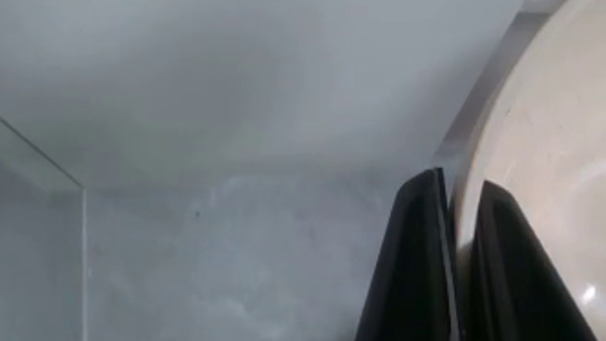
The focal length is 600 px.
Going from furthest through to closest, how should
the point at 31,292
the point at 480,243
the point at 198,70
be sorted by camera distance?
the point at 31,292 > the point at 198,70 > the point at 480,243

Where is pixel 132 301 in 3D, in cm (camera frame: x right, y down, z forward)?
(-20.0, 15.9, 75.1)

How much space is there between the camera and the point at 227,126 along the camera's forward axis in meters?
0.566

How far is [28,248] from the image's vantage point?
629 millimetres

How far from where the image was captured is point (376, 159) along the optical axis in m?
0.695

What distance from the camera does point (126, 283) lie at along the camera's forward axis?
0.756 meters

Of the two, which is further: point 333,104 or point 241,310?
point 241,310

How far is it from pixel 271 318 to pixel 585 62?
66.2 centimetres

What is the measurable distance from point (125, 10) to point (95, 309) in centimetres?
46.1

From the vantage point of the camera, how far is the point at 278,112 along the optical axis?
54.5cm

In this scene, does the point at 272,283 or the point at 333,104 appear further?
the point at 272,283

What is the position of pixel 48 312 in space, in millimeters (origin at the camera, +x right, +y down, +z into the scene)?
(-260, 150, 663)

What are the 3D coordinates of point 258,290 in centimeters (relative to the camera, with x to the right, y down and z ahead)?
(-5.4, 15.2, 75.9)

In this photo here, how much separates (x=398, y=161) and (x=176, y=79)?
0.315m

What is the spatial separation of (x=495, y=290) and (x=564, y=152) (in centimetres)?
7.6

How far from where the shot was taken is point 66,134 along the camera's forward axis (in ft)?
1.819

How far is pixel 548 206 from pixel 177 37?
32.5 centimetres

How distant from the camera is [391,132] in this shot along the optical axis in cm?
61.8

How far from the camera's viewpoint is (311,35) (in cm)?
43.0

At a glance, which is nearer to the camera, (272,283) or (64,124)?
(64,124)

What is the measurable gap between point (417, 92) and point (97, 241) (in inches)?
17.58

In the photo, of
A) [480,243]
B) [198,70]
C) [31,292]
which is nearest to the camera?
[480,243]

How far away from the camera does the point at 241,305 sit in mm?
754
